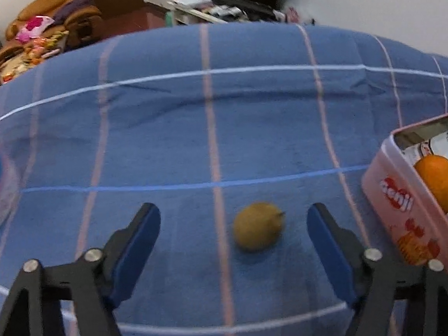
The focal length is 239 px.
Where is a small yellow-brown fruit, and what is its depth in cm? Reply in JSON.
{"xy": [258, 226], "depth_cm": 11.9}
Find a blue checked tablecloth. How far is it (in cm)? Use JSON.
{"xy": [240, 120], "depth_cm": 18.3}
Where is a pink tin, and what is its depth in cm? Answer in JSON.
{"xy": [399, 210], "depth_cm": 11.9}
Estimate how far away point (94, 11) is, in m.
2.20
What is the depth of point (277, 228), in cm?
12.0
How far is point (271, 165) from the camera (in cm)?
16.8
